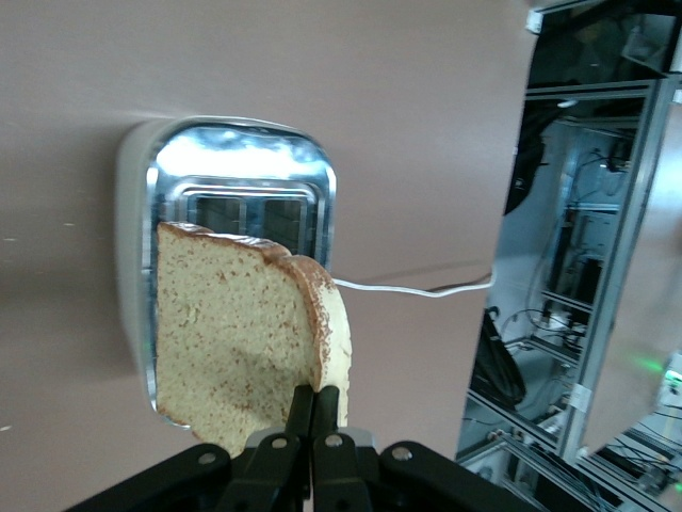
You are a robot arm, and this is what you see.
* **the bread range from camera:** 18.3 cm
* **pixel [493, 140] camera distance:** 69.3 cm
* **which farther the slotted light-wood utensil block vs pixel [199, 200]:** Can't see any slotted light-wood utensil block
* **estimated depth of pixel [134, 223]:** 27.8 cm
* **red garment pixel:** Not in view
